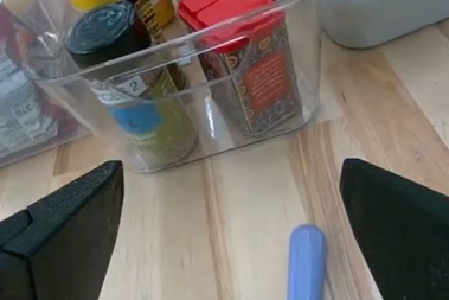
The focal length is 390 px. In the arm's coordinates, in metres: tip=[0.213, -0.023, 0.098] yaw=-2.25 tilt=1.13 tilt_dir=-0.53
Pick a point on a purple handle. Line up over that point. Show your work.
Purple handle: at (307, 270)
Going straight down, the gripper lands at: (286, 295)
Error right in the image: about 0.012 m
Error up in the image: about 0.009 m
Image right, in the arm's axes = (cos(yaw), sin(yaw)) = (cos(-2.25), sin(-2.25)) = (-0.628, -0.778)
Image up, in the arm's axes = (-sin(yaw), cos(yaw)) = (0.778, -0.628)
Move = error right * image right + error up * image up = 0.012 * (-0.628, -0.778) + 0.009 * (0.778, -0.628) = (-0.001, -0.015) m
Target = tip + move = (0.213, -0.023) + (-0.001, -0.015) = (0.212, -0.038) m
Distance to move = sqrt((-0.001)^2 + (-0.015)^2) = 0.015 m
Lined up before moving (within 0.02 m)? 0.015 < 0.02, so yes
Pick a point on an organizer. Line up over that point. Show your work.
Organizer: at (211, 114)
Going straight down, the gripper lands at: (286, 295)
Error right in the image: about -0.027 m
Error up in the image: about 0.099 m
Image right, in the arm's axes = (cos(yaw), sin(yaw)) = (cos(-2.25), sin(-2.25)) = (-0.628, -0.778)
Image up, in the arm's axes = (-sin(yaw), cos(yaw)) = (0.778, -0.628)
Move = error right * image right + error up * image up = -0.027 * (-0.628, -0.778) + 0.099 * (0.778, -0.628) = (0.094, -0.041) m
Target = tip + move = (0.213, -0.023) + (0.094, -0.041) = (0.307, -0.064) m
Distance to move = sqrt(0.094^2 + (-0.041)^2) = 0.103 m
Lined up before moving (within 0.02 m)? 0.103 >= 0.02, so no
